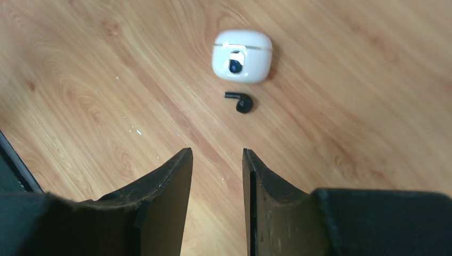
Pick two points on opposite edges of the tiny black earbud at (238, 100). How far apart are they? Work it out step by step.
Real size: about 1.7 cm
Edge pixels: (237, 110), (239, 93)
Apparent size = sqrt((239 - 237)^2 + (110 - 93)^2) = 17 px
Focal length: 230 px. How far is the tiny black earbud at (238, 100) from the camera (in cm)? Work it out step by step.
Depth = focal length * real size / apparent size = 230 * 1.7 / 17 = 23.0 cm
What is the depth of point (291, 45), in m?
0.202
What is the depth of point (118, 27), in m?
0.264
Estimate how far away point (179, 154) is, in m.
0.129
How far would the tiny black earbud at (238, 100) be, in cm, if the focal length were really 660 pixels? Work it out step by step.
Depth = focal length * real size / apparent size = 660 * 1.7 / 17 = 66.0 cm
